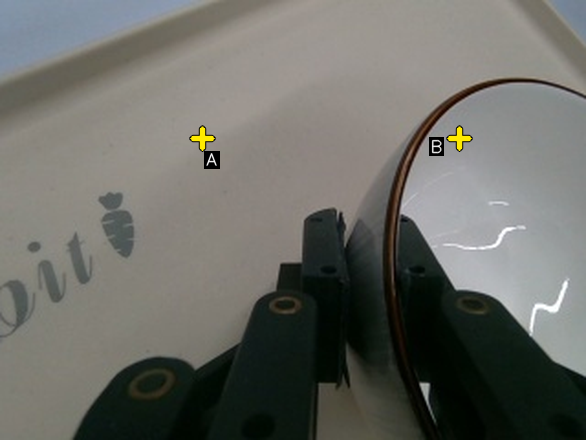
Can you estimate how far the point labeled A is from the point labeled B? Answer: 3.2 inches
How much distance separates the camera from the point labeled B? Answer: 4.1 inches
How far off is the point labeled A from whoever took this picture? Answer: 5.4 inches
